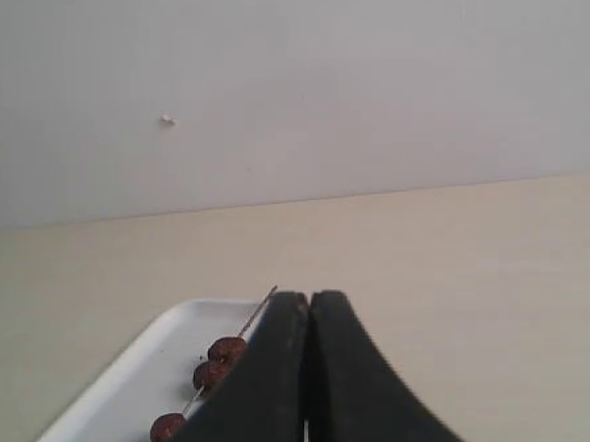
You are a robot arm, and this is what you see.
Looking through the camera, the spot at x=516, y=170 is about 66.3 centimeters away.
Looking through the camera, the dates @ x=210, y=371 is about 48.1 centimeters away.
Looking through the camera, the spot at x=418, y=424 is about 7.8 centimeters away.
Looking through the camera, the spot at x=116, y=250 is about 77.5 centimeters away.
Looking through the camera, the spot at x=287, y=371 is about 9.0 centimeters away.
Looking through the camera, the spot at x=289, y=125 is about 71.9 centimeters away.
